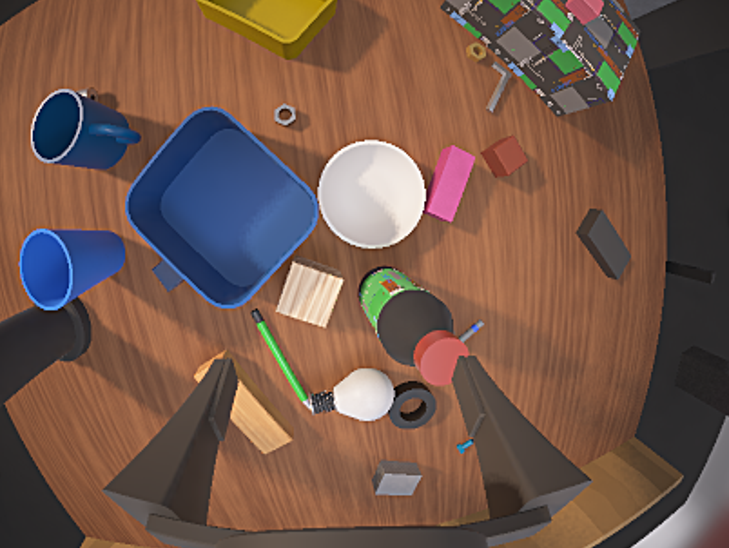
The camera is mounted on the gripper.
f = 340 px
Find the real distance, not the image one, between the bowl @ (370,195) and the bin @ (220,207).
14.7 cm
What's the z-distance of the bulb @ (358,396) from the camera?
31.6 cm
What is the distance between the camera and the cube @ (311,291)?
29.3 cm
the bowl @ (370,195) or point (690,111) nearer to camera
the bowl @ (370,195)
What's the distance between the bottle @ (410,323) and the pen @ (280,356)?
17.9 cm
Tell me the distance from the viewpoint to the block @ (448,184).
31.4 cm
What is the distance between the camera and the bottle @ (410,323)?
21.3 cm
